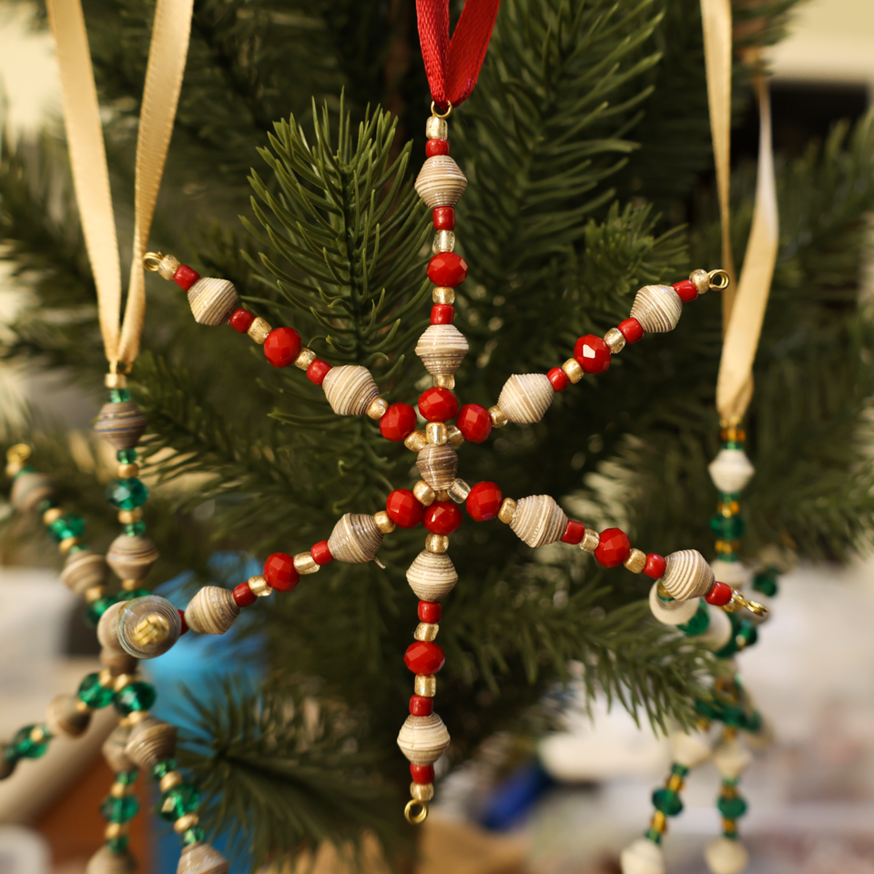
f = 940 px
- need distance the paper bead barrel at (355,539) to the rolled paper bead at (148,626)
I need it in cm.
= 3.8
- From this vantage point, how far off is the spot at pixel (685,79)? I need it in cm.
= 20.4
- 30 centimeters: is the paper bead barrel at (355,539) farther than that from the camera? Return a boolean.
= False
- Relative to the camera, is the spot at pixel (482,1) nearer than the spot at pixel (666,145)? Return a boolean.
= True
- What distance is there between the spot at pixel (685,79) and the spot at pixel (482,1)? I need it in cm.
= 6.3
